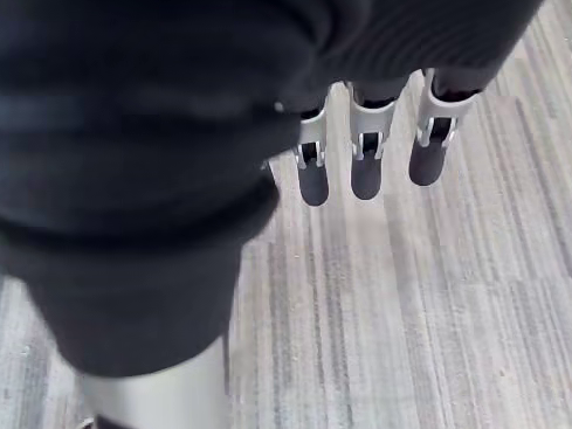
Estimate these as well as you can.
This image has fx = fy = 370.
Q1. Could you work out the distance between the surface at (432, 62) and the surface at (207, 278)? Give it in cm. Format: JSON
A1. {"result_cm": 6.3}

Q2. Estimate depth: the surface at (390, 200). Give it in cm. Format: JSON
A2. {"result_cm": 54.8}

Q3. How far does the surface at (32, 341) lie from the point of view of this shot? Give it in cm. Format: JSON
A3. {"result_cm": 43.8}

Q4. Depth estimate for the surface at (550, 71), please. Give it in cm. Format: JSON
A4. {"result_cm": 65.9}

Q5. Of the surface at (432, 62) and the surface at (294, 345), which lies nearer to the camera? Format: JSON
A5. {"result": "surface at (432, 62)"}

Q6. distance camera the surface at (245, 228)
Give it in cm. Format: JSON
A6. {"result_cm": 7.3}

